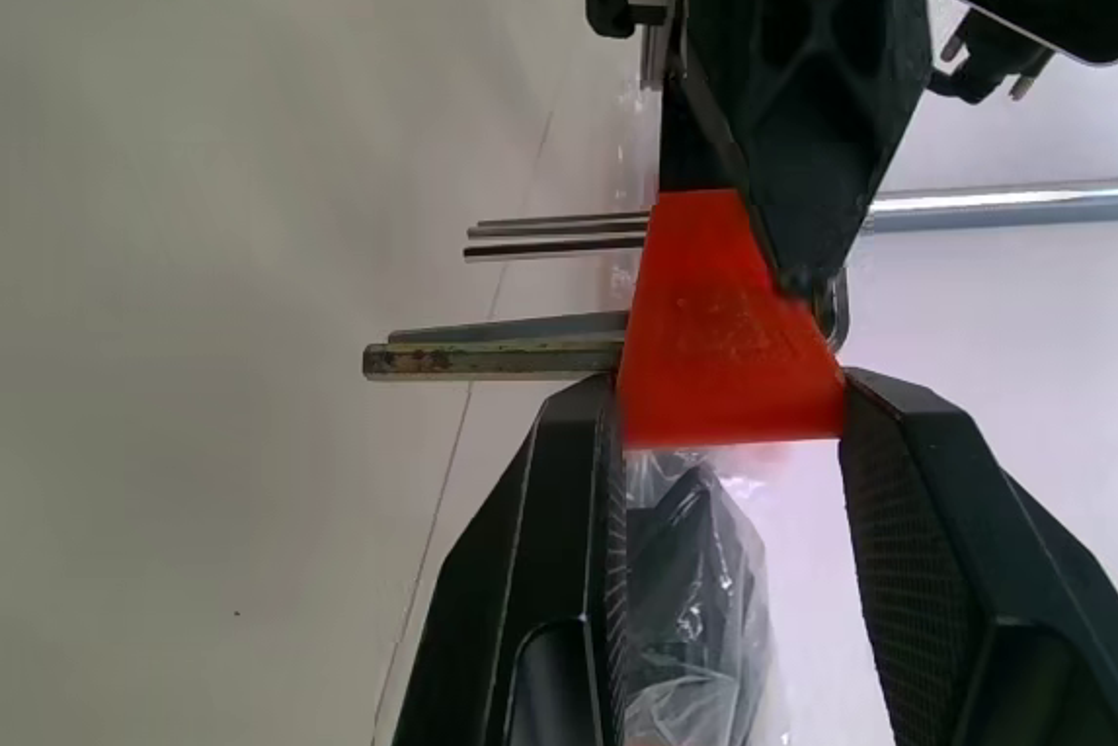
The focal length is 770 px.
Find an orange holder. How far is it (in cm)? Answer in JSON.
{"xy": [726, 344], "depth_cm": 9.8}
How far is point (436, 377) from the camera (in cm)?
10.6
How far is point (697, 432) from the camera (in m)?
0.10
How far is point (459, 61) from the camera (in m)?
0.35
